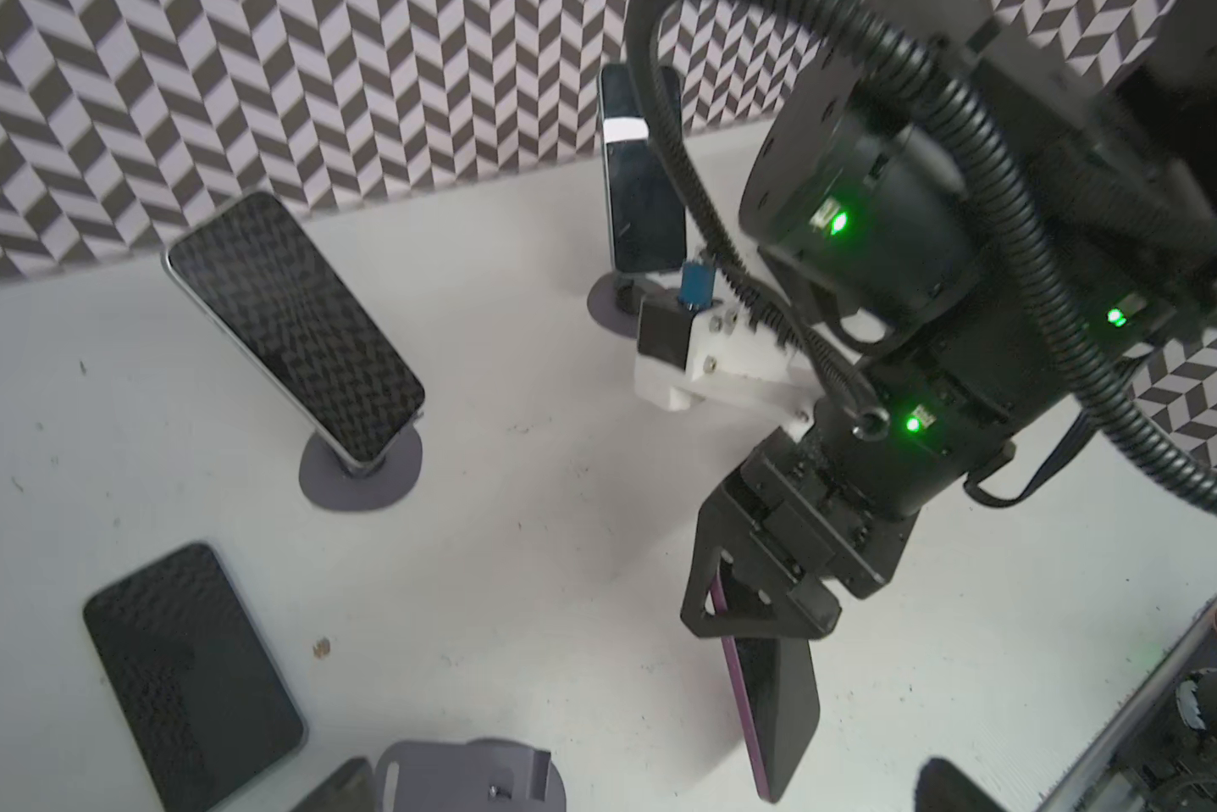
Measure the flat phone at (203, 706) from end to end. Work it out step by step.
Real size ≈ 14.5 cm
Edges: (133, 572), (245, 786)
Size in pixels = √((245 - 133)² + (786 - 572)²) = 242 px
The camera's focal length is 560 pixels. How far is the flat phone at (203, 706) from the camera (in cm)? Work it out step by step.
Distance from the camera = focal length × real size / size in pixels = 560 × 14.5 / 242 = 33.6 cm
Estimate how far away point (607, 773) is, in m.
0.351
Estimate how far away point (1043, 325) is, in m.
0.150
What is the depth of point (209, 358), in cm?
44.8
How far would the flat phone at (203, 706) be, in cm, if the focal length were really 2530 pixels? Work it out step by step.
Distance from the camera = focal length × real size / size in pixels = 2530 × 14.5 / 242 = 151.6 cm
